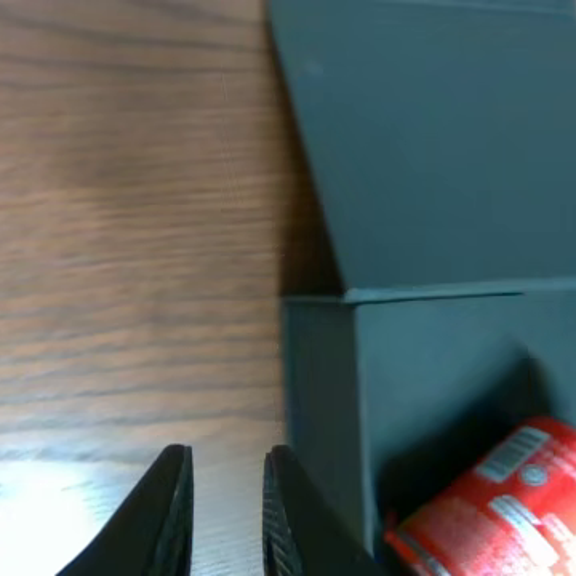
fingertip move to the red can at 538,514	right by 14 centimeters / down by 12 centimeters / forward by 9 centimeters
